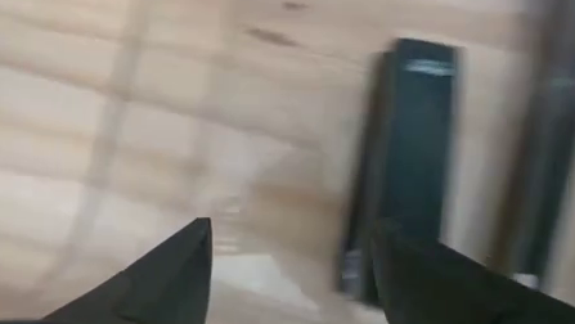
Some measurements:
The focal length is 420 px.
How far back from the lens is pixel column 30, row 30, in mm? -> 224 millimetres
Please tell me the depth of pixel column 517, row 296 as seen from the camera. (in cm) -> 6.8 centimetres
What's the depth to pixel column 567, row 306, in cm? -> 6.5 centimetres
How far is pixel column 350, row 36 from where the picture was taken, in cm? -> 22.3 centimetres
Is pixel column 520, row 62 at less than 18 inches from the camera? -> Yes
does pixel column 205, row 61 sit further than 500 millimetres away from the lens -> No
